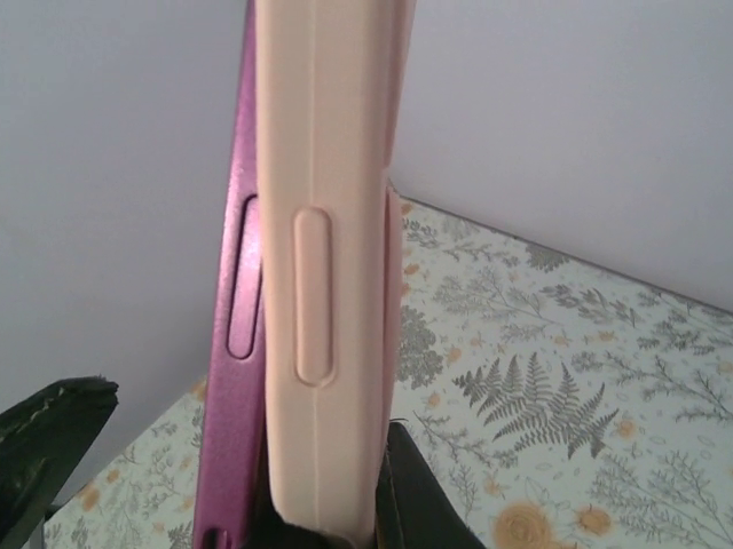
Looking at this photo, what's the depth of pixel (601, 63) in centimetres?
36.1
What's the depth of pixel (45, 456) in this frame in centimetres?
9.3
In this picture, how far from the camera is the phone case at pixel (328, 229) in centimetres?
4.7
Guess how far pixel (441, 165) is from the lens. Report lengths in centimetres.
64.3
Identify the one closer to the camera: pixel (528, 486) or pixel (416, 366).
pixel (528, 486)
